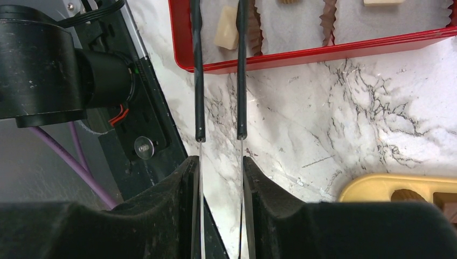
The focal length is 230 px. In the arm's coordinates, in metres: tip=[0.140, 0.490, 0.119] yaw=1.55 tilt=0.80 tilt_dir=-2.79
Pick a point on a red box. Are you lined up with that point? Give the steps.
Red box: at (410, 41)
Where the gripper would land if lowered straight down: (259, 135)
Gap right in the picture ≈ 0.108 m
Gap up in the picture ≈ 0.073 m
Picture right, in the arm's axes = (cos(yaw), sin(yaw)) = (cos(1.55), sin(1.55)) = (0.021, 1.000)
Picture up, in the arm's axes = (-sin(yaw), cos(yaw)) = (-1.000, 0.021)
Move = gap right · picture right + gap up · picture up = 0.108 · (0.021, 1.000) + 0.073 · (-1.000, 0.021) = (-0.071, 0.110) m
Goal = tip + move = (0.140, 0.490) + (-0.071, 0.110) = (0.069, 0.600) m
Distance to move = √((-0.071)² + 0.110²) = 0.131 m
Lined up (within 0.02 m)? 0.131 ≥ 0.02, so no
